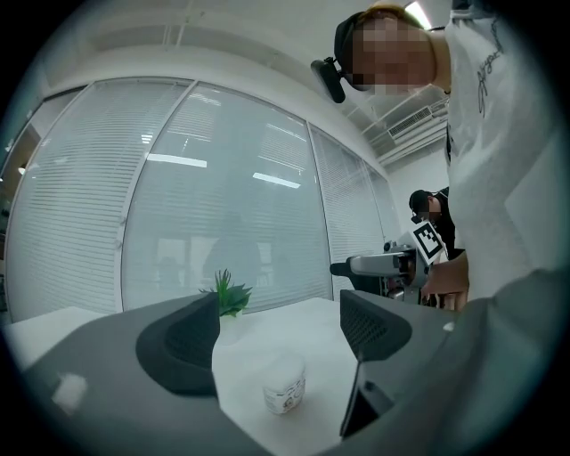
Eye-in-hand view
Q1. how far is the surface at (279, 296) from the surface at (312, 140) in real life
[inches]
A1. 49.3 in

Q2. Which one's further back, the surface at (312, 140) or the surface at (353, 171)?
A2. the surface at (353, 171)

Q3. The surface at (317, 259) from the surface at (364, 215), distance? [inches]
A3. 33.7 in

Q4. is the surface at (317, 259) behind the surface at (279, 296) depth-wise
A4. yes

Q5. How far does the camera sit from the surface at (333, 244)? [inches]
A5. 35.1 in

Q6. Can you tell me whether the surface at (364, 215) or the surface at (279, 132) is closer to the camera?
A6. the surface at (279, 132)

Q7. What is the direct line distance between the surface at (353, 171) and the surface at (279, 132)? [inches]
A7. 39.0 in

